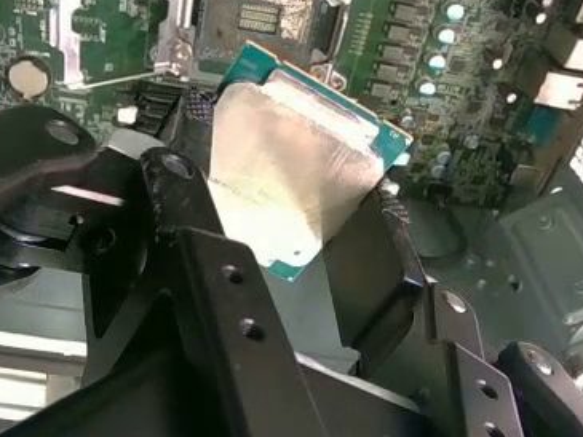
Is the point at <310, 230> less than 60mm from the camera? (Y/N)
N
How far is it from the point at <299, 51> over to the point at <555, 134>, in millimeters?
140mm
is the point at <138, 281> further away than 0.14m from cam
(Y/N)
N
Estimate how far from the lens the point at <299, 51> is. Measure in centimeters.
31.9cm
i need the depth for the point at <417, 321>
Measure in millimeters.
116mm
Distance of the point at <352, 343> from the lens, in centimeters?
13.2cm
